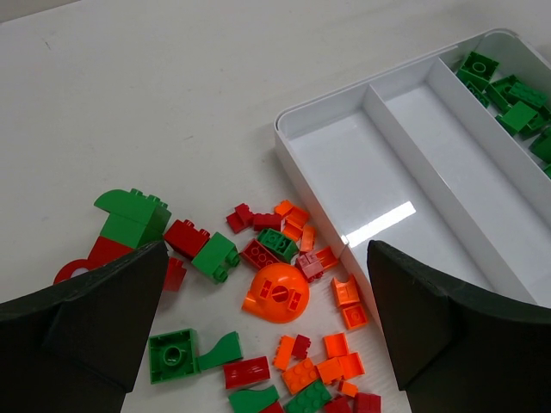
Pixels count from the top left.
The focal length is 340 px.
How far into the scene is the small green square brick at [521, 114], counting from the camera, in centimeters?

around 30.3cm

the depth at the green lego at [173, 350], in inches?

around 9.6in

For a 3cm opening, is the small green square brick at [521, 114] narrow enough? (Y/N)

Y

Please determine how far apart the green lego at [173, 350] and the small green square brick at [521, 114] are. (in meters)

around 0.357m

